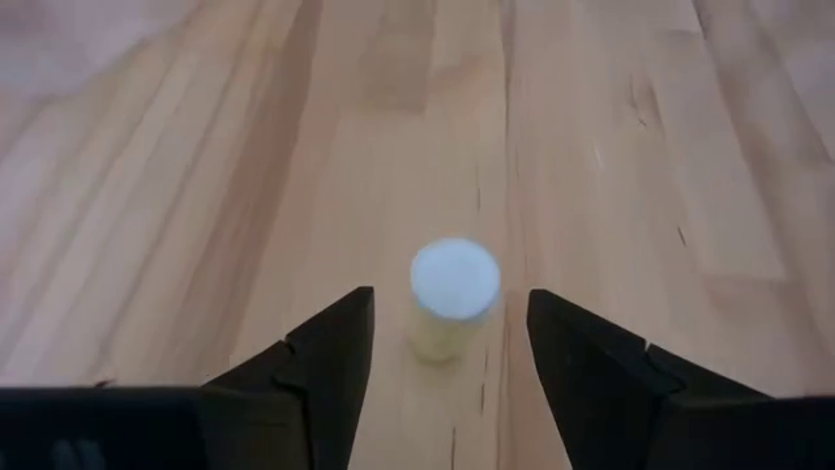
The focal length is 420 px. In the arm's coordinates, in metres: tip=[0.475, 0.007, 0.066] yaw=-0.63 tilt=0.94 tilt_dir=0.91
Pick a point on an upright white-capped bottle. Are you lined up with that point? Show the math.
Upright white-capped bottle: at (455, 295)
Spot straight below the gripper: (455, 329)
Error right in the picture ≈ 0.000 m
Error up in the picture ≈ 0.009 m
Picture right, in the arm's axes = (cos(yaw), sin(yaw)) = (cos(-0.63), sin(-0.63)) = (0.808, -0.589)
Picture up, in the arm's axes = (-sin(yaw), cos(yaw)) = (0.589, 0.808)
Move = error right × picture right + error up × picture up = 0.000 × (0.808, -0.589) + 0.009 × (0.589, 0.808) = (0.005, 0.007) m
Target = tip + move = (0.475, 0.007) + (0.005, 0.007) = (0.480, 0.014) m
Distance to move = √(0.005² + 0.007²) = 0.009 m
Lined up (within 0.02 m)? 0.009 < 0.02, so yes
